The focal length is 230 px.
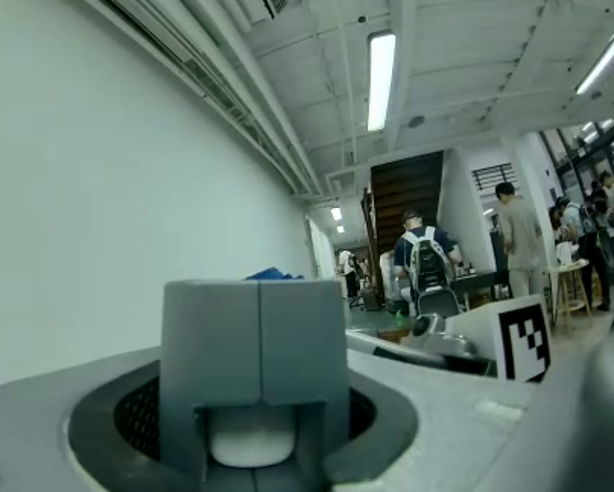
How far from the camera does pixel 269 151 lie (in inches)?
97.10

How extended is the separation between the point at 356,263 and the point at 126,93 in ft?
16.03

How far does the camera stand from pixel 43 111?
0.37 m

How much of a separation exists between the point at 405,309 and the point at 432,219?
179.0cm

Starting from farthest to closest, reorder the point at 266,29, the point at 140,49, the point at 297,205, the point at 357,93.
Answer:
the point at 297,205 > the point at 357,93 > the point at 266,29 > the point at 140,49

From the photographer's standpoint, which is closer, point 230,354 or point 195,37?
point 230,354

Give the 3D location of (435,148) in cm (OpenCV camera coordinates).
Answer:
(193.5, -136.8, 315.7)

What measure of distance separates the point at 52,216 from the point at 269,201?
7.452ft

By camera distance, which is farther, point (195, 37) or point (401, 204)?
point (401, 204)

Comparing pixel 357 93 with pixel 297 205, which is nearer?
pixel 357 93

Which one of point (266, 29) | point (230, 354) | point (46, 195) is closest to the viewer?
point (230, 354)

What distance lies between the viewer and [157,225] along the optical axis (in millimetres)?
918

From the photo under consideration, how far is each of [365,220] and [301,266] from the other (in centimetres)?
174.4

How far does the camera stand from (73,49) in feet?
1.43

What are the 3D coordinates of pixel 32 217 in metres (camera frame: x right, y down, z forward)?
(-0.790, -0.067, 0.367)

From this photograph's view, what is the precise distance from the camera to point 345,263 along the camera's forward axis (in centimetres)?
509.1

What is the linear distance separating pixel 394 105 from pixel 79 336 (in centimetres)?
299.3

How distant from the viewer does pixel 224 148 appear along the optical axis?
5.711 ft

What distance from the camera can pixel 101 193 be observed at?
0.63 m

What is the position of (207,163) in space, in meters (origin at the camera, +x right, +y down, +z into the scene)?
(-0.690, -0.595, 1.457)

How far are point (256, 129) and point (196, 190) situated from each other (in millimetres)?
1120

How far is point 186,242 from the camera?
3.655 feet

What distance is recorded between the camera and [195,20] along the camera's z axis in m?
0.81
